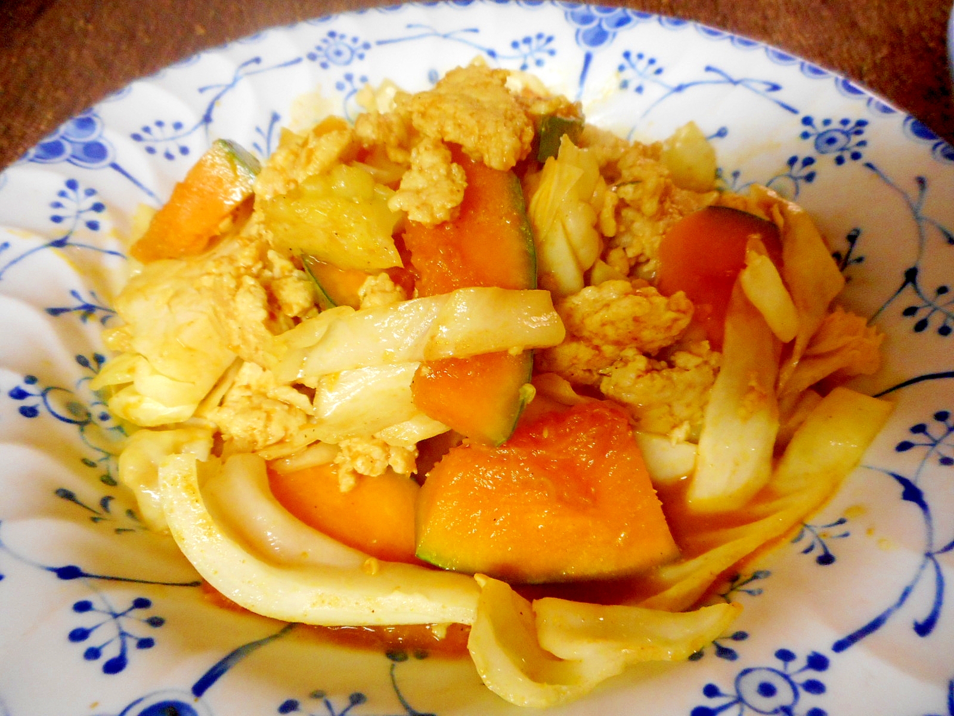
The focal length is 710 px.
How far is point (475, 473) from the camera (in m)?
0.152
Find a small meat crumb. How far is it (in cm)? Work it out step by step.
Pixel: (475, 116)
Opposite edges: (422, 92), (532, 143)
Size in the image = sqrt((532 - 422)**2 + (143 - 92)**2) = 121 px
Real size ~ 2.7 cm
Depth = focal length * real size / size in the image = 710 * 2.7 / 121 = 15.8 cm
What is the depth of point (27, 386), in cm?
16.8
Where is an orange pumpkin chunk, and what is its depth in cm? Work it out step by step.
Pixel: (475, 265)
Opposite edges: (472, 437), (478, 161)
Size in the image = sqrt((478 - 472)**2 + (437 - 161)**2) = 276 px
Real size ~ 5.7 cm
Depth = focal length * real size / size in the image = 710 * 5.7 / 276 = 14.7 cm
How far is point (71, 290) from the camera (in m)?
0.190
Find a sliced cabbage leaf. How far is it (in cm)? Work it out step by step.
Pixel: (305, 580)
Opposite edges: (168, 520), (465, 623)
Size in the image = sqrt((465 - 168)**2 + (623 - 520)**2) = 314 px
Real size ~ 6.5 cm
Depth = focal length * real size / size in the image = 710 * 6.5 / 314 = 14.7 cm
